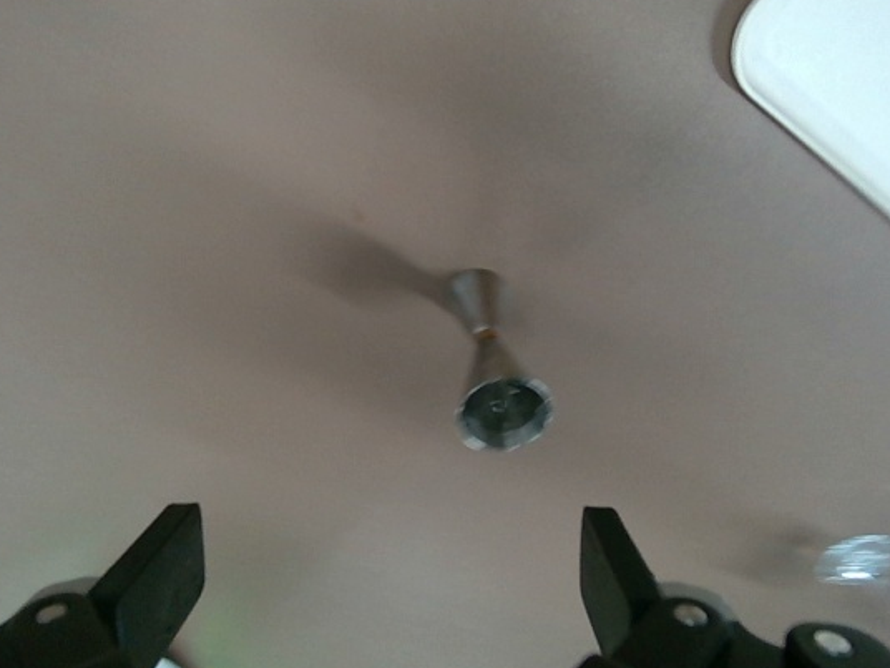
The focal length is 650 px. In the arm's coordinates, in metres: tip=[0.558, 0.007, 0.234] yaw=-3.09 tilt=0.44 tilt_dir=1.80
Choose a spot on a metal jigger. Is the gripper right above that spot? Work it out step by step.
Metal jigger: pixel (505, 409)
Spot straight below the gripper: (377, 202)
Offset right in the picture ≈ 0.059 m
Offset up in the picture ≈ -0.078 m
Picture right, in the arm's axes = (cos(yaw), sin(yaw)) = (cos(-3.09), sin(-3.09)) = (-0.999, -0.052)
Picture up, in the arm's axes = (-sin(yaw), cos(yaw)) = (0.052, -0.999)
Move = offset right × picture right + offset up × picture up = 0.059 × (-0.999, -0.052) + (-0.078) × (0.052, -0.999) = (-0.063, 0.075) m
Goal = tip + move = (0.558, 0.007) + (-0.063, 0.075) = (0.495, 0.082) m
Distance to move = √((-0.063)² + 0.075²) = 0.098 m
Lined up (within 0.02 m)? 0.098 ≥ 0.02, so no
